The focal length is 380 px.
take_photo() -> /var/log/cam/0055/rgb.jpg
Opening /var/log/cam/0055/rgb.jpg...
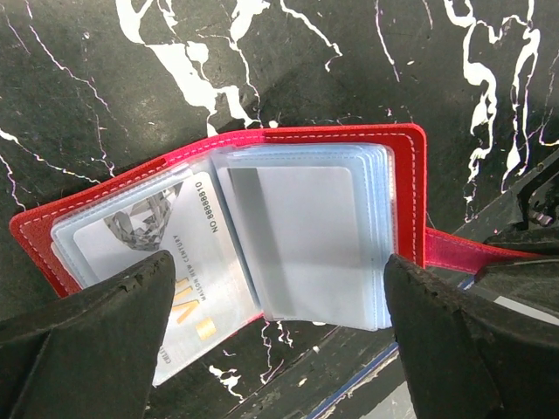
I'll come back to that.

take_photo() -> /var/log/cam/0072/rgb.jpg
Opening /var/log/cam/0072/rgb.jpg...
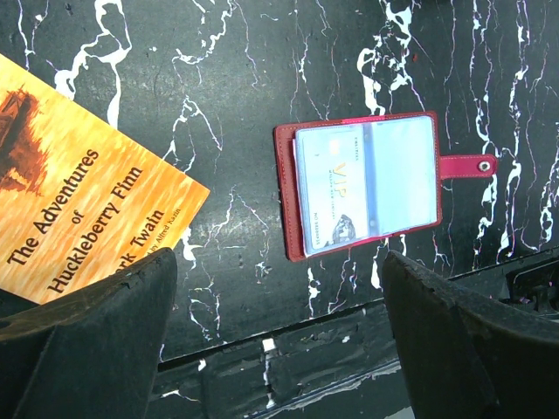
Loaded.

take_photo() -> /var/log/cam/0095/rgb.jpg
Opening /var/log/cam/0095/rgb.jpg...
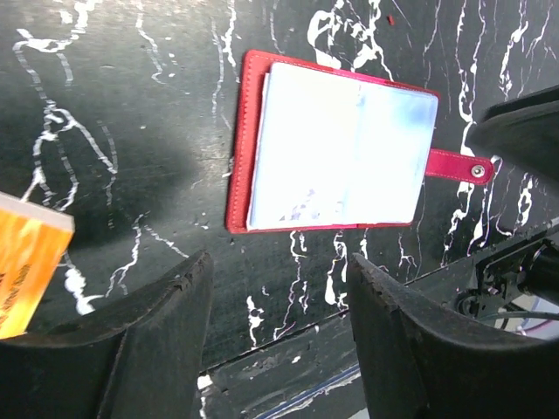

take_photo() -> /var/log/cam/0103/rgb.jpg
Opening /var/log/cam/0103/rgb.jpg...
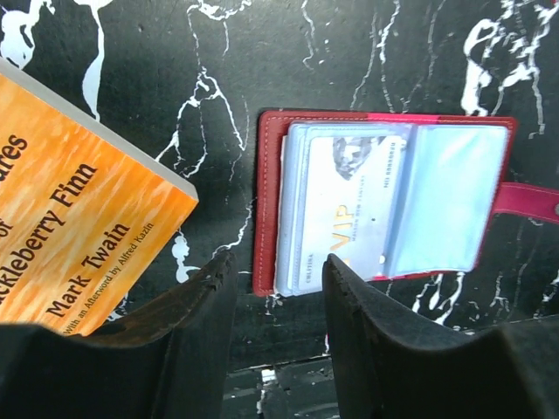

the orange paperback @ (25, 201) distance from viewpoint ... 14.7 cm
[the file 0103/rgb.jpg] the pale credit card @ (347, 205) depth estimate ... 20.1 cm
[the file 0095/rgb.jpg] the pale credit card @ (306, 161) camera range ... 22.9 cm
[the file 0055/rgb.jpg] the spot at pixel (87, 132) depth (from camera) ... 13.1 cm
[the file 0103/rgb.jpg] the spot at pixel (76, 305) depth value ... 17.0 cm
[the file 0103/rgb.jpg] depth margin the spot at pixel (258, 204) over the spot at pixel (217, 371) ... 9.1 cm
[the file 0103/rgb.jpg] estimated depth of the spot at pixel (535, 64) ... 21.8 cm
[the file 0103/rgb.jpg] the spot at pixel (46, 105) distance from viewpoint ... 13.5 cm
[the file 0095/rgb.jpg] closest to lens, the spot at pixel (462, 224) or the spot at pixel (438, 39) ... the spot at pixel (438, 39)
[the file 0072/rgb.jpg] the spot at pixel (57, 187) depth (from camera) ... 20.6 cm
